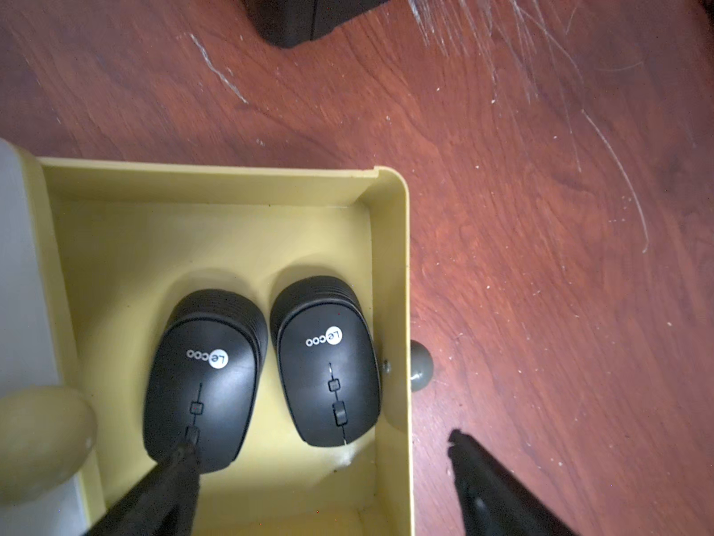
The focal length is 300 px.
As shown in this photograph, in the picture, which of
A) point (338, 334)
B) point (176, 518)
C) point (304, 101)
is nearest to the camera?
point (176, 518)

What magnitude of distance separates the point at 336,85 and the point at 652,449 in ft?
1.16

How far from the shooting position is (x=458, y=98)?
8.97 inches

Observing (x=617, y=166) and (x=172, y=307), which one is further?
(x=617, y=166)

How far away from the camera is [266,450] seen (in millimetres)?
188

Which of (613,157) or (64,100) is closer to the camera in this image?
(64,100)

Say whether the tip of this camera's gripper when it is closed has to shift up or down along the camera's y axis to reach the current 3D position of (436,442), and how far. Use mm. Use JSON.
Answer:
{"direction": "down", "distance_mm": 63}

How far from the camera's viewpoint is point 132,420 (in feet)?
0.56

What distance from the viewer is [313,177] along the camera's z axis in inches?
5.82

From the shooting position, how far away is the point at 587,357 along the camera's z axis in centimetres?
24.5

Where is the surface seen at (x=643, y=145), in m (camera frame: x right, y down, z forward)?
(0.219, -0.088, 0.258)

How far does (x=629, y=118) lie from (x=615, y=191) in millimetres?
54

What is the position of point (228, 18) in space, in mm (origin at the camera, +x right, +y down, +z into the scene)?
(-86, -155, 196)

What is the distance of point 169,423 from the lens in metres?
0.15

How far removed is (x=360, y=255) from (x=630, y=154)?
0.739 feet

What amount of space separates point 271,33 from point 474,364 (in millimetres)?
246

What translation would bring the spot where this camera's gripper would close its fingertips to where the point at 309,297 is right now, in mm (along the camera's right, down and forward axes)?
(-18, -37, 75)

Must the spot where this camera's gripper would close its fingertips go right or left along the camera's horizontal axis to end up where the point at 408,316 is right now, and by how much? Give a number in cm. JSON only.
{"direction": "right", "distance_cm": 3.5}

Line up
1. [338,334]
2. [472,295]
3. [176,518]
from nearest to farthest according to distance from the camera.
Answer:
[176,518]
[338,334]
[472,295]

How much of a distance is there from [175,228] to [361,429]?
16.3cm

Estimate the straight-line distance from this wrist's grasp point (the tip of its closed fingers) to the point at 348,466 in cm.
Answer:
12.9

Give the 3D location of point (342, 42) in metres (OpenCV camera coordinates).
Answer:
(-0.011, -0.145, 0.211)

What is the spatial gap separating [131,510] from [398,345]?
129 mm

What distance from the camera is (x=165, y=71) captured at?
0.613ft

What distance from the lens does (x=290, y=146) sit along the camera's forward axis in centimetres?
20.2

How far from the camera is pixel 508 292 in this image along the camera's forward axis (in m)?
0.23

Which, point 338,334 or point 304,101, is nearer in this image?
point 338,334
